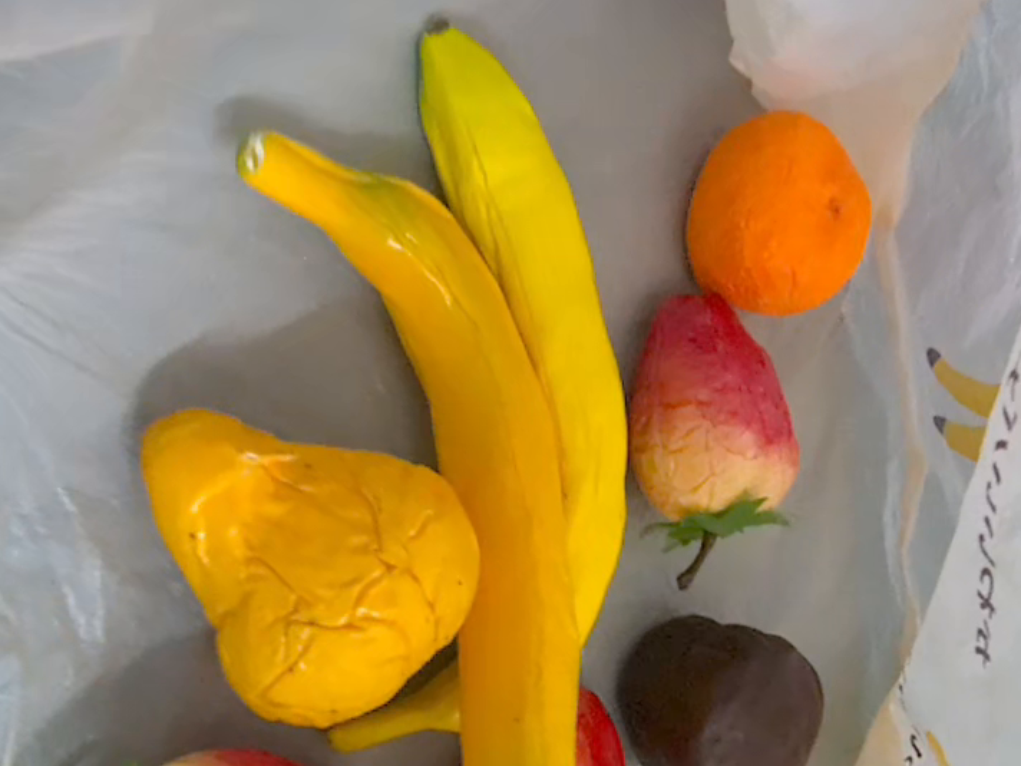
**If y counts upward from the bottom of the image, does min(y of the orange at [780, 210], y of the lumpy yellow fruit at [310, 561]) equal the y of the orange at [780, 210]?**
No

**To centre the lumpy yellow fruit at [310, 561] in the photo, should the camera be panned left or right?**
Left

**If the lumpy yellow fruit at [310, 561] were pushed directly away from the orange at [780, 210], would it move to the left or right in the image?**
Left

**Turning the image 90 degrees counterclockwise, in which half would the orange at [780, 210] land, top or bottom?**
Top

